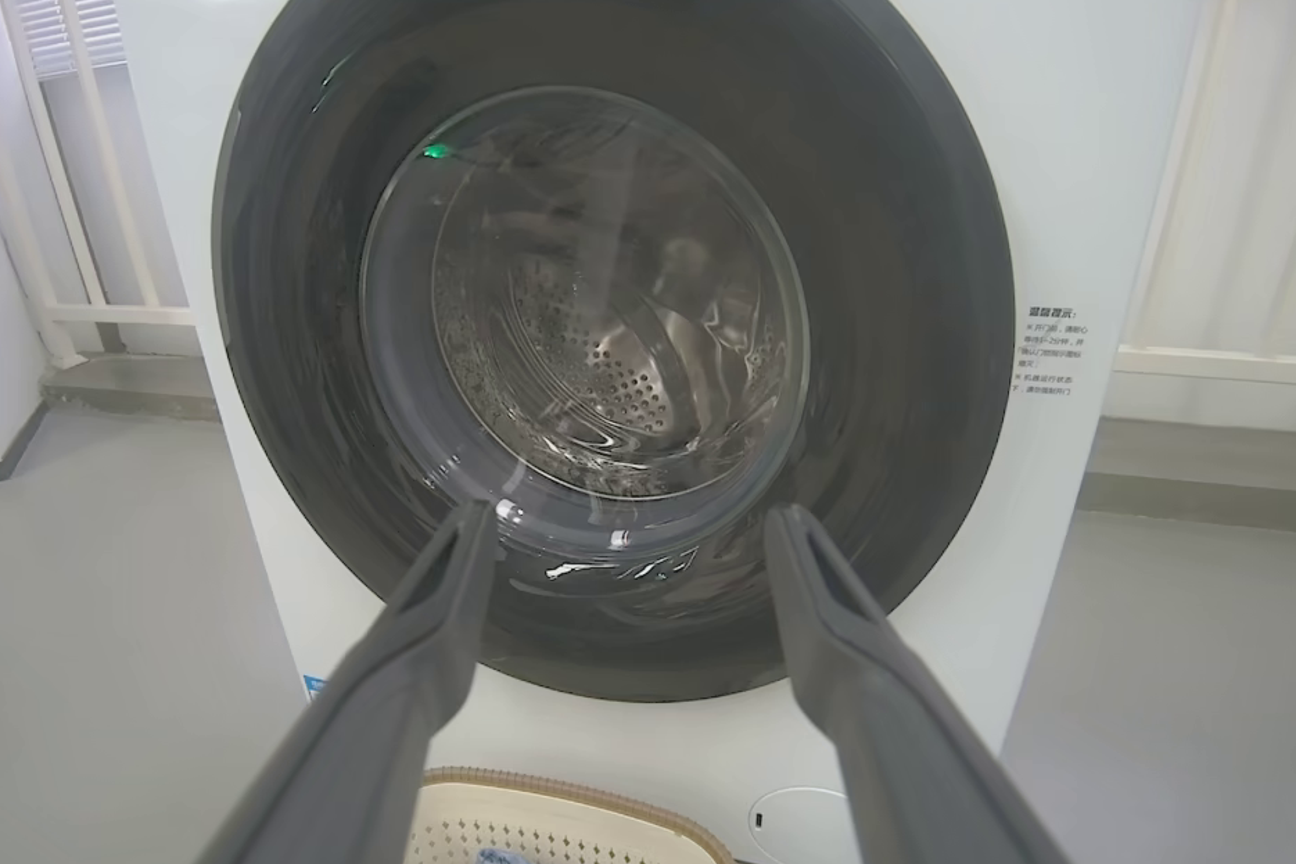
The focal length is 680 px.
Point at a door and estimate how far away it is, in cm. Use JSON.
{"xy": [903, 330], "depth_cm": 31.0}
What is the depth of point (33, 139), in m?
1.354
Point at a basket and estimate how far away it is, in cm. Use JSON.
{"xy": [582, 830], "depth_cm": 47.3}
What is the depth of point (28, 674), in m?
0.771
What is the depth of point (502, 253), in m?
0.421
